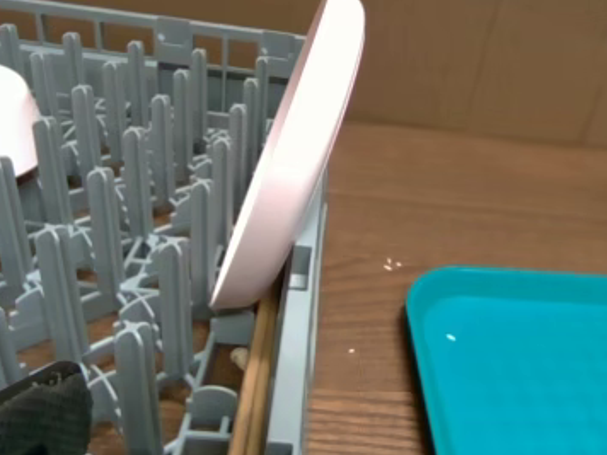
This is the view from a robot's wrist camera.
- Point (11, 445) is how far from the camera? (Unit: mm)
= 80
- What's the straight distance from point (309, 276) over to the pink plate at (297, 145)? (Unit: mm)
= 53
- distance camera the pink plate at (297, 145)
(Unit: mm)
= 227
